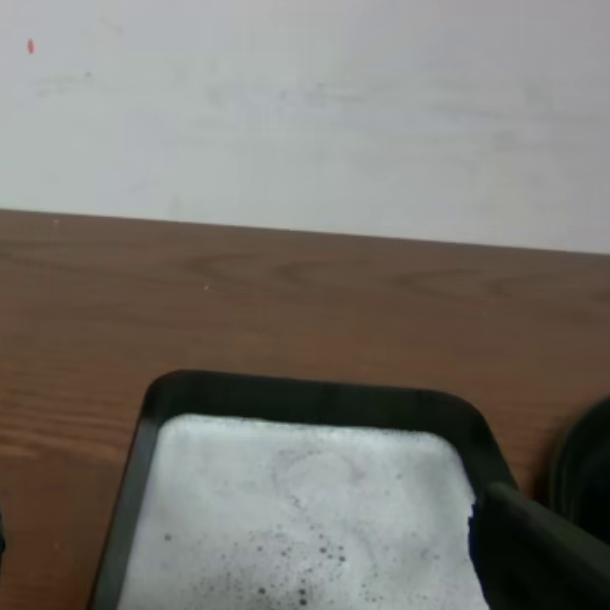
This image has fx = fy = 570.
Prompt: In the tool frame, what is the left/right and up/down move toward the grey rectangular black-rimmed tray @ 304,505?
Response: 1.3 inches to the right and 5.4 inches down

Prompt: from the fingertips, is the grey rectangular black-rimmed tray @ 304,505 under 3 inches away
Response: no

